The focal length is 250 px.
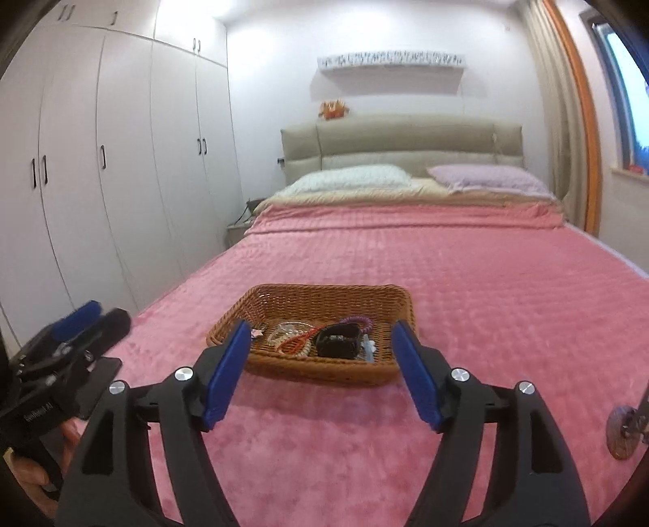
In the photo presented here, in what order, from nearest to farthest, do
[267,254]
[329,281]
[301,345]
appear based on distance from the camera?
[301,345] < [329,281] < [267,254]

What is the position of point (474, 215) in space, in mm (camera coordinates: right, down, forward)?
(693, -219, 985)

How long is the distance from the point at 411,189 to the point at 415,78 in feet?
3.79

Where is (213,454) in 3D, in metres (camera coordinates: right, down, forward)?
(-0.125, 0.219, 0.203)

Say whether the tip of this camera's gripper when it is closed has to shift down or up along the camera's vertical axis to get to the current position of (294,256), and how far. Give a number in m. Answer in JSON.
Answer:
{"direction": "up", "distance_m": 0.060}

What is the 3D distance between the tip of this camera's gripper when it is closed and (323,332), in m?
0.23

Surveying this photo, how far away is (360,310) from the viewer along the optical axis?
0.42 m

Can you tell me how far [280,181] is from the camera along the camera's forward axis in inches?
78.65

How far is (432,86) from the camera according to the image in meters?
1.44

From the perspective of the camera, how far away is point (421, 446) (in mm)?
195

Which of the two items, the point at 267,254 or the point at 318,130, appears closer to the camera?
the point at 267,254

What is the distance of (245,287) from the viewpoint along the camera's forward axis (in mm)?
605

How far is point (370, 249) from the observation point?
76.4cm

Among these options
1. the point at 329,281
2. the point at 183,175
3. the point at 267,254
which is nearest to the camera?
the point at 329,281

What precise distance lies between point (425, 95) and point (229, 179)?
1727mm

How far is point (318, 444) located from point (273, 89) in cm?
224.4

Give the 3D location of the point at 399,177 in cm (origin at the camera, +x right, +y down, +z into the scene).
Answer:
(39.2, -44.3, 120.0)

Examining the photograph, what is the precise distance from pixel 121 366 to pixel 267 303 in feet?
1.09

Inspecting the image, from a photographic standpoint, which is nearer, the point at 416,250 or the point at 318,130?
the point at 416,250

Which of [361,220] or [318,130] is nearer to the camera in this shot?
[361,220]

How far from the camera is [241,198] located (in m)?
2.09

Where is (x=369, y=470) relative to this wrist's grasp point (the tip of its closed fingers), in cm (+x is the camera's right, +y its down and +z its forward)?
(4.5, 16.9, 5.2)

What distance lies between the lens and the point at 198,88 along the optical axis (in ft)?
4.47

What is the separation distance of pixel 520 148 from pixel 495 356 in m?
1.90

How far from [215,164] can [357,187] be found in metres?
1.18

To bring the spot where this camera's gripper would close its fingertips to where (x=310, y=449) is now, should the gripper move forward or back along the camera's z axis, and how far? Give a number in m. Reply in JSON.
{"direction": "forward", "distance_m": 0.085}

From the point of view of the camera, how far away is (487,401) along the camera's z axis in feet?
0.20
